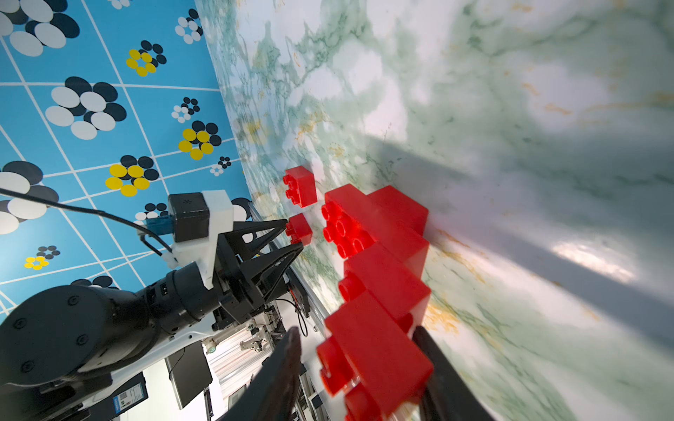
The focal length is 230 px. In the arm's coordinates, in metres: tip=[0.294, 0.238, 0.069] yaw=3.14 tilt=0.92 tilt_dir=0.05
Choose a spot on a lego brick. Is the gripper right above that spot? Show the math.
Lego brick: at (298, 179)
Going straight down, the gripper lands at: (444, 269)
Gap right in the image: about -0.153 m
Gap up in the image: about 0.003 m
Image right, in the arm's axes = (cos(yaw), sin(yaw)) = (cos(3.14), sin(3.14)) = (-1.000, 0.002)
Image up, in the arm's axes = (-sin(yaw), cos(yaw)) = (-0.002, -1.000)
Move = gap right * image right + gap up * image up = -0.153 * (-1.000, 0.002) + 0.003 * (-0.002, -1.000) = (0.153, -0.003) m
Target = tip + move = (0.294, 0.238) + (0.153, -0.003) = (0.447, 0.235) m
Length of the move = sqrt(0.153^2 + (-0.003)^2) = 0.153 m
Lined up (within 0.02 m)? 0.153 >= 0.02, so no
